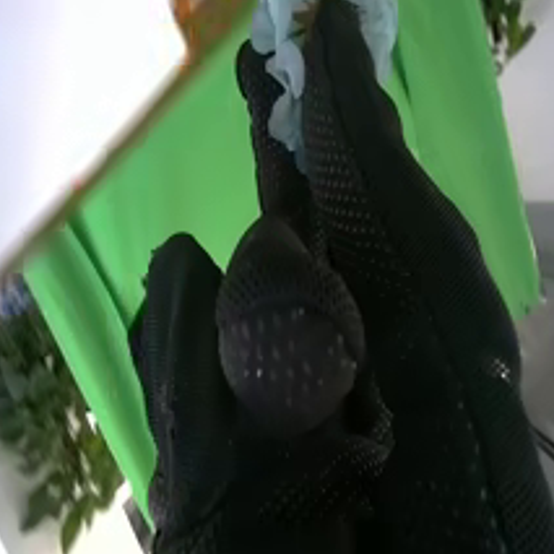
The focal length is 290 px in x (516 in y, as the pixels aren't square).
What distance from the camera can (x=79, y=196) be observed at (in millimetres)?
357

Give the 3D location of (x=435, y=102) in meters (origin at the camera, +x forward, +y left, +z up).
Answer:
(1.230, -0.670, 0.414)

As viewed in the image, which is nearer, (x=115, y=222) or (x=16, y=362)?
(x=115, y=222)

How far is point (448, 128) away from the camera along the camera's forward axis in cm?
122.7

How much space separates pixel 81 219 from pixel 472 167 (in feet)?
5.452

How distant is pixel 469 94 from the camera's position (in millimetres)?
1186

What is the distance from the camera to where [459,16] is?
115.5 cm

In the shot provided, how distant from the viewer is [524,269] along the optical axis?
1.236 metres

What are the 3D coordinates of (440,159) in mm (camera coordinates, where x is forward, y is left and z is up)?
(1256, -705, 284)

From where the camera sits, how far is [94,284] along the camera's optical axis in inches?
50.93

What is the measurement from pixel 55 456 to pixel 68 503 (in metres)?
0.260

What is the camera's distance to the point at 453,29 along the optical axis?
1167 millimetres

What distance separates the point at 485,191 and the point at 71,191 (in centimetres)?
142.2

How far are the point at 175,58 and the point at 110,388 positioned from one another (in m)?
1.233

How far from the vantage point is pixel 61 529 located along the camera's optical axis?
2.446m

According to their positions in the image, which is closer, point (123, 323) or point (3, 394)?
point (123, 323)

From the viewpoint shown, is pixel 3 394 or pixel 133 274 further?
pixel 3 394
